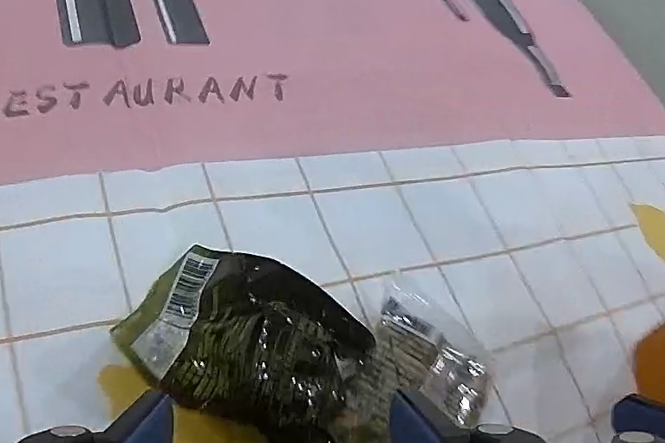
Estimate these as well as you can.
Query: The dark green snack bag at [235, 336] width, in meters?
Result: 0.06 m
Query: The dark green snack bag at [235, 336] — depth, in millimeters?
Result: 226 mm
